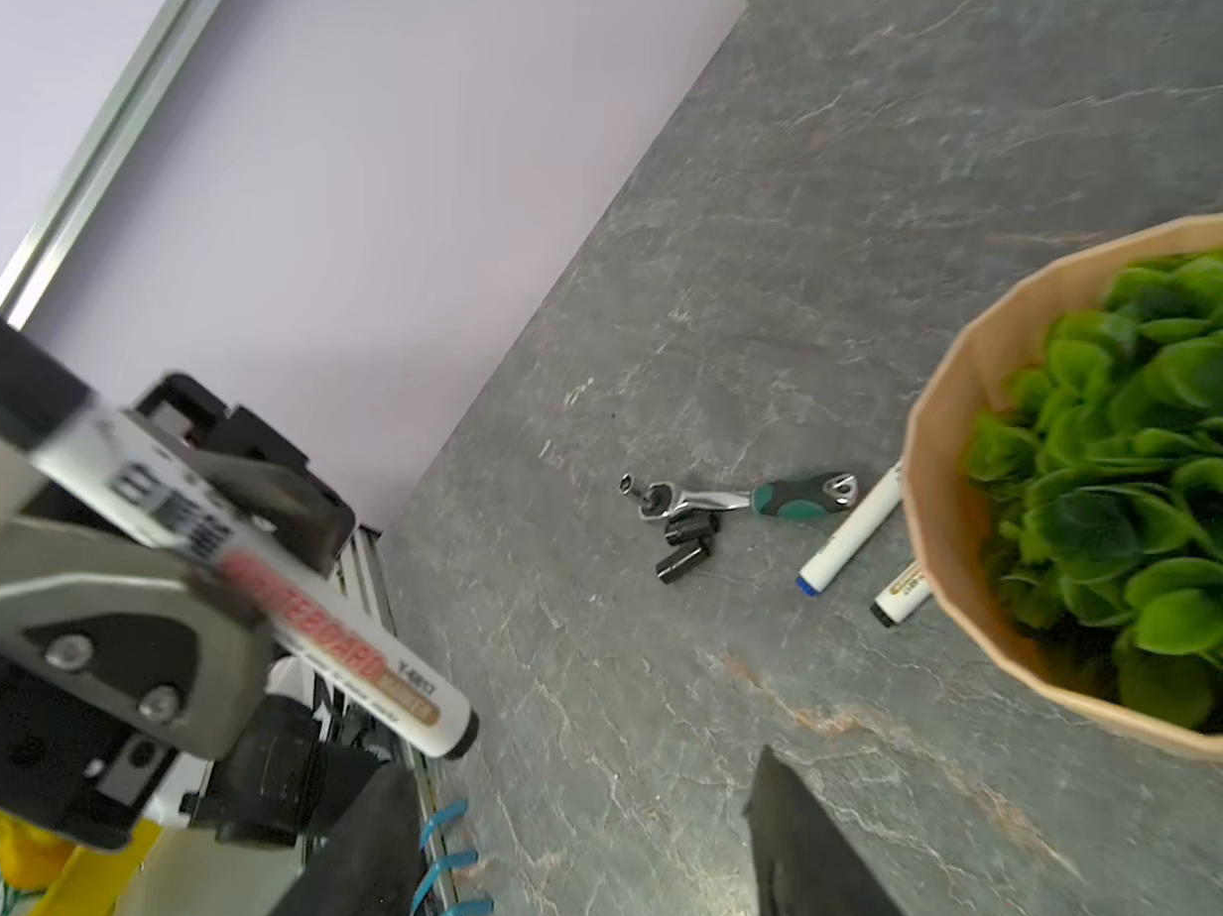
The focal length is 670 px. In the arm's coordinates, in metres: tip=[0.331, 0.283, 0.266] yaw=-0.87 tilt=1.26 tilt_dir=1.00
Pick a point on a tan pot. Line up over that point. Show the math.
Tan pot: pixel (945, 507)
Where the gripper would land: (1062, 913)
Error right in the image: about 0.030 m, ignoring height (the point only appears left of the landing spot because of the viewpoint)
Error up in the image: about 0.101 m
Image right, in the arm's axes = (cos(yaw), sin(yaw)) = (cos(-0.87), sin(-0.87)) = (0.645, -0.764)
Image up, in the arm's axes = (-sin(yaw), cos(yaw)) = (0.764, 0.645)
Move = error right * image right + error up * image up = 0.030 * (0.645, -0.764) + 0.101 * (0.764, 0.645) = (0.097, 0.042) m
New position = tip + move = (0.331, 0.283) + (0.097, 0.042) = (0.428, 0.325) m
Length of the move = sqrt(0.097^2 + 0.042^2) = 0.106 m
Lined up before the move (within 0.02 m)? 0.106 >= 0.02, so no
